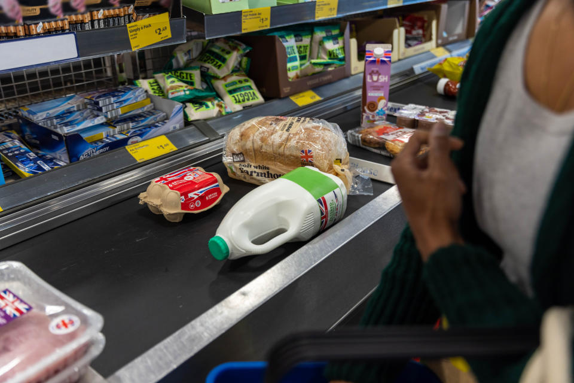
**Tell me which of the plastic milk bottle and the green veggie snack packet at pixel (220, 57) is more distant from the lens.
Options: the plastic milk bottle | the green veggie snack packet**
the green veggie snack packet

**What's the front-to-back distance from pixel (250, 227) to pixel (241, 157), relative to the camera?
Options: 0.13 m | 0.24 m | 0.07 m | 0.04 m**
0.24 m

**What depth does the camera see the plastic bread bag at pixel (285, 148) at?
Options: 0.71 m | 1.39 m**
1.39 m

